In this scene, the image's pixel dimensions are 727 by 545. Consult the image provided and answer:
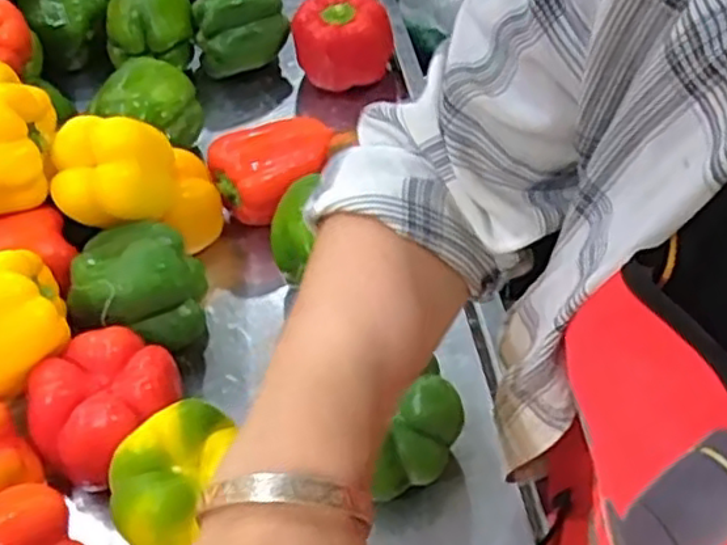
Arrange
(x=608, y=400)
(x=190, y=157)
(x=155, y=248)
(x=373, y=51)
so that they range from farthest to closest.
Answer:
(x=373, y=51) → (x=190, y=157) → (x=155, y=248) → (x=608, y=400)

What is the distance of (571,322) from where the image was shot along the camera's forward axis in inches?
11.29

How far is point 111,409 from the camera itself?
0.501 m

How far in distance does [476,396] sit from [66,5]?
56.6cm

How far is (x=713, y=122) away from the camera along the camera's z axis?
0.747 ft

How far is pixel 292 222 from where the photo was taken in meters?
0.599

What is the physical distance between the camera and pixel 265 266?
712 mm

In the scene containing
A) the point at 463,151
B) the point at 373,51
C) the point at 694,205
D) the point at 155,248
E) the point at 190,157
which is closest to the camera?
the point at 694,205

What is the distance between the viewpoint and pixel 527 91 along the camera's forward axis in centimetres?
30.4

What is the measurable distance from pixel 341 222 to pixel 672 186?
14.5 cm

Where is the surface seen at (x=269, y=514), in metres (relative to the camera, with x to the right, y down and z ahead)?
(-0.028, 0.072, 0.242)

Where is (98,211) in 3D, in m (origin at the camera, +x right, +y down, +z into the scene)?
(-0.194, -0.045, 0.589)

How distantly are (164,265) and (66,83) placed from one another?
0.382 metres

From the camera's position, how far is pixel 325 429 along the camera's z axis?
26.7cm

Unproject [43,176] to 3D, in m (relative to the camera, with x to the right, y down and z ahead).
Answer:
(-0.229, -0.069, 0.573)

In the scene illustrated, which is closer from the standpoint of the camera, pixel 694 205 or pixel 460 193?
pixel 694 205

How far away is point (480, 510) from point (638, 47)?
360 millimetres

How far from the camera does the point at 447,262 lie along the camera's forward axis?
0.347 metres

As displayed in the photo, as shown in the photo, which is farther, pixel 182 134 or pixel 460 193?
pixel 182 134

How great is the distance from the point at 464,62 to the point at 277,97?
52.8cm

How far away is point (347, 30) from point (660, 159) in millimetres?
570

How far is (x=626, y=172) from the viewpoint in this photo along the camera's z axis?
0.882ft

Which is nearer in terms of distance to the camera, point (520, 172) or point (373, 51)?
point (520, 172)
